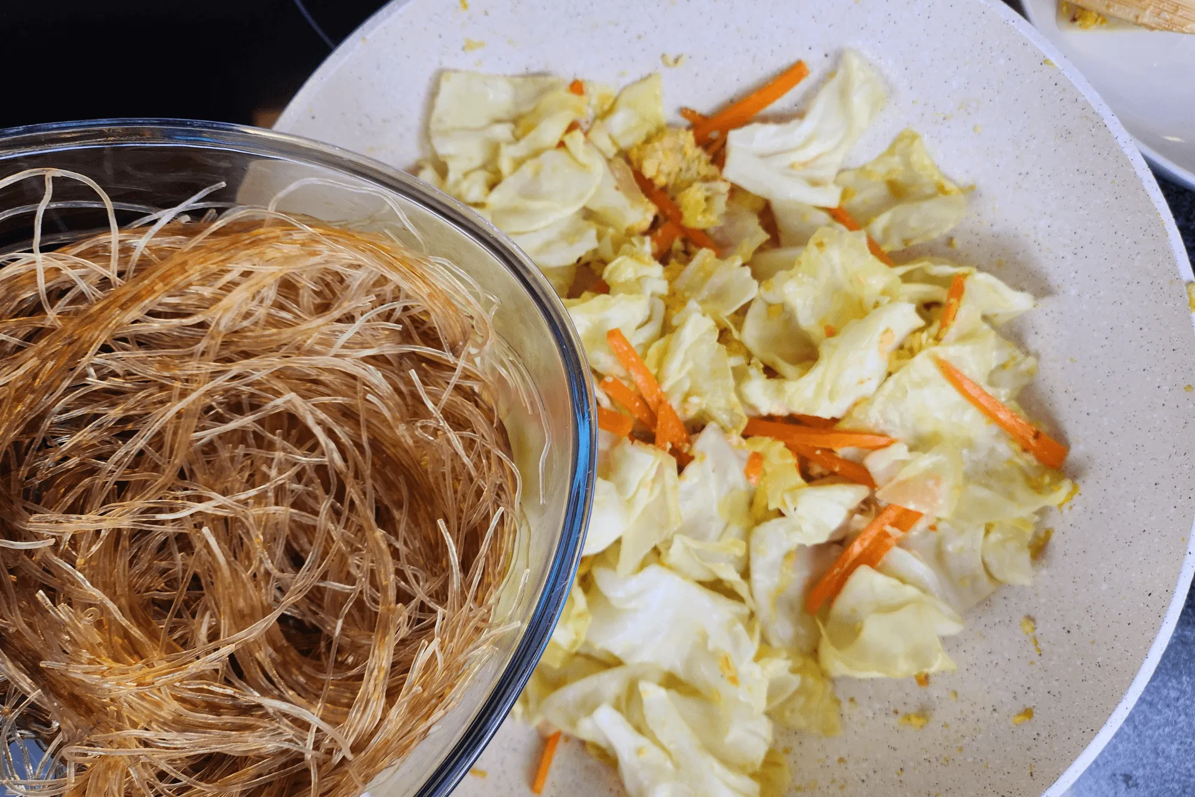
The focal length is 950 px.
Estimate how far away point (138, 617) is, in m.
0.24
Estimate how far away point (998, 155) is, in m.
0.30
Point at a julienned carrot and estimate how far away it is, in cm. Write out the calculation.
Position in the image: (816, 436)
Edge pixels: (743, 428), (894, 442)
Size in the image = √((894 - 743)² + (442 - 428)²) = 152 px
Real size ≈ 4.8 cm
Distance = focal length · real size / size in the image = 950 · 4.8 / 152 = 30.0 cm
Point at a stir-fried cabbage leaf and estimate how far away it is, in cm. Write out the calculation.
Position in the image: (836, 369)
Edge pixels: (760, 414), (920, 316)
Size in the image = √((920 - 760)² + (414 - 316)²) = 188 px
Real size ≈ 5.9 cm
Distance = focal length · real size / size in the image = 950 · 5.9 / 188 = 29.8 cm
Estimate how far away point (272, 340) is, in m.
0.24
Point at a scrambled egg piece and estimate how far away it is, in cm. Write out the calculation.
Position in the image: (673, 159)
Edge pixels: (630, 150), (717, 170)
Size in the image = √((717 - 630)² + (170 - 150)²) = 89 px
Real size ≈ 3.0 cm
Distance = focal length · real size / size in the image = 950 · 3.0 / 89 = 32.0 cm
